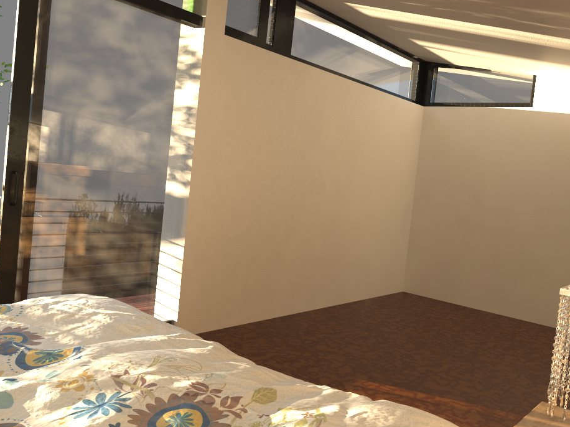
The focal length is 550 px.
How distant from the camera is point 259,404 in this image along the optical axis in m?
1.25

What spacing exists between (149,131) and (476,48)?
2.80m

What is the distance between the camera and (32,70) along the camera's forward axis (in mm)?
2744

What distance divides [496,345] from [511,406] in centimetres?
120

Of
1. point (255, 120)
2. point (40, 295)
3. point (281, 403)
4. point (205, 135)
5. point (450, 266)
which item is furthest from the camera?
point (450, 266)

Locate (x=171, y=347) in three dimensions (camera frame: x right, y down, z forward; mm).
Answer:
(-317, 374, 1570)

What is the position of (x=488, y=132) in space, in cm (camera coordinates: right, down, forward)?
(198, -79, 523)

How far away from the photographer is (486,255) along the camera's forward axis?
5.23 meters

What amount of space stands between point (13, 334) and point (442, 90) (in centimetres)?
494

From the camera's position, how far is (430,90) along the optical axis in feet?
18.8

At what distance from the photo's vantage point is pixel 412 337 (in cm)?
410

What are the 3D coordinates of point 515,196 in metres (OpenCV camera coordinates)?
(2.17, -0.16, 5.05)

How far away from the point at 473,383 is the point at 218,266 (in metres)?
1.79

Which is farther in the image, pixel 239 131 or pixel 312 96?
pixel 312 96

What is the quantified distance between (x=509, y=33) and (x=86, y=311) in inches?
129

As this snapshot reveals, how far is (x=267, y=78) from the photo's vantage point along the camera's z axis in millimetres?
3917

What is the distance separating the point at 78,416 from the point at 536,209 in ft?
15.4

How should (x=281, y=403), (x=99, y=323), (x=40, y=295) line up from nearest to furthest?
(x=281, y=403), (x=99, y=323), (x=40, y=295)

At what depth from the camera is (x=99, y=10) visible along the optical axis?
2.96m

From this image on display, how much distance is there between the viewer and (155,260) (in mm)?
3440

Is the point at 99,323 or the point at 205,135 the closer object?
the point at 99,323

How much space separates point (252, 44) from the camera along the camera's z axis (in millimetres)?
3799

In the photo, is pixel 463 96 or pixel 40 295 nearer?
pixel 40 295
